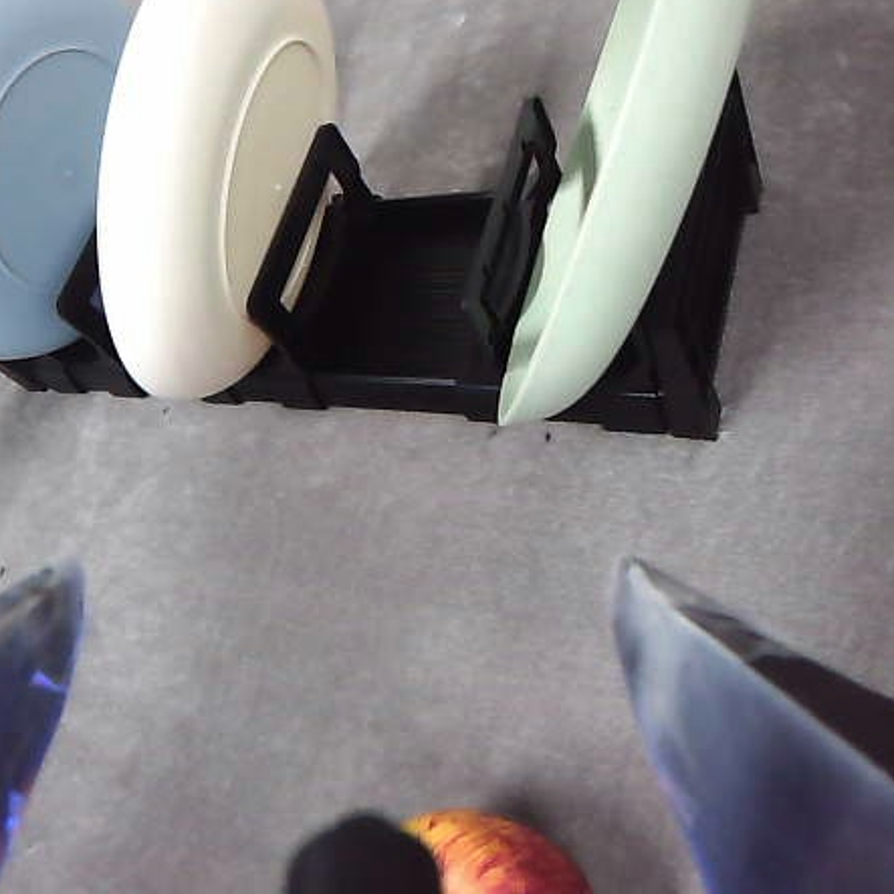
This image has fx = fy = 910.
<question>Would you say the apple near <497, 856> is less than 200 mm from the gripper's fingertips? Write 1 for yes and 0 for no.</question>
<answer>1</answer>
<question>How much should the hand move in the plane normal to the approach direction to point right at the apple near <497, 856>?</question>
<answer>right: 40 mm / down: 130 mm</answer>
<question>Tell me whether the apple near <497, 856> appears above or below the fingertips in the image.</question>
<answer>below</answer>
